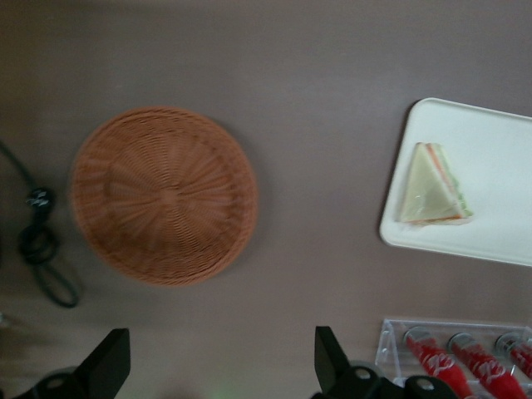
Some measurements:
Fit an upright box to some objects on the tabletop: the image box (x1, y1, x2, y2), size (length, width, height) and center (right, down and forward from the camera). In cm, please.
round wicker basket: [71, 107, 258, 285], [28.6, 27.7, 5.8], [-16.2, -0.5, 53.8] cm

